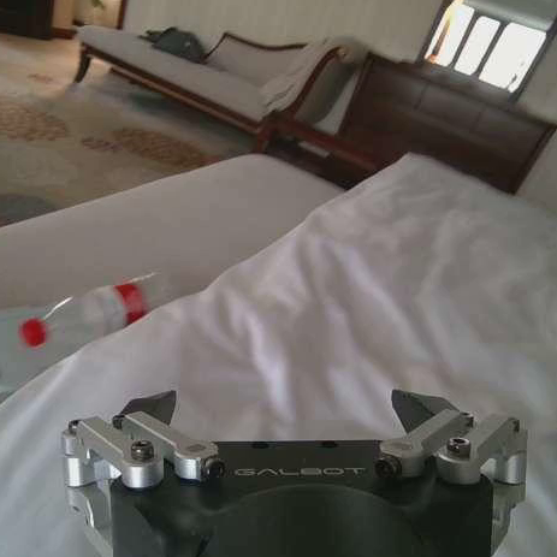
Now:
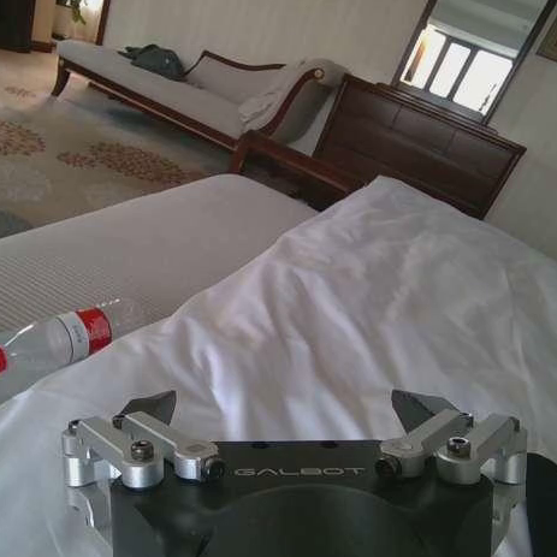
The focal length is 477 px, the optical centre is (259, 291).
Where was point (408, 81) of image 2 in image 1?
[433, 58]
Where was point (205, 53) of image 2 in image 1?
[225, 35]
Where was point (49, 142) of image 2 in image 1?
[73, 128]
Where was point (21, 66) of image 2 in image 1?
[43, 53]
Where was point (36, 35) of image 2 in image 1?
[57, 22]
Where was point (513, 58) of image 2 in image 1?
[545, 30]
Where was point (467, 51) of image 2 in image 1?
[496, 23]
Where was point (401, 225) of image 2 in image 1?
[431, 201]
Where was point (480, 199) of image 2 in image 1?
[509, 178]
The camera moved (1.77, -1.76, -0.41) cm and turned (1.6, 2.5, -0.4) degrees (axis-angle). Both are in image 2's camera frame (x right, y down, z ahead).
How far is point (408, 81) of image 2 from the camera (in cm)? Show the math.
Same point in image 1: (433, 58)
Lens distortion: small
Without the rotation = (433, 58) rotated by (-1.6, -2.5, 0.4) degrees = (409, 79)
Disparity in y = 79 - 81 = -2 px, too small to triangulate
Depth ≈ 316.2 cm
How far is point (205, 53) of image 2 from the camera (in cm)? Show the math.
Same point in image 1: (225, 35)
Lens distortion: small
Without the rotation = (225, 35) rotated by (-1.6, -2.5, 0.4) degrees = (206, 51)
Disparity in y = 51 - 53 = -2 px, too small to triangulate
Depth ≈ 350.9 cm
